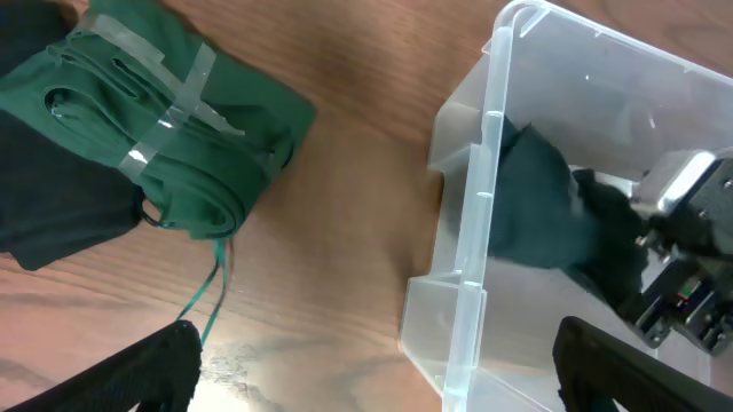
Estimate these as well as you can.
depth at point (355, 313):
12.4 inches.
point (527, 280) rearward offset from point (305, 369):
2.4 inches.
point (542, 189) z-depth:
11.6 inches.
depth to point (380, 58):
13.9 inches.
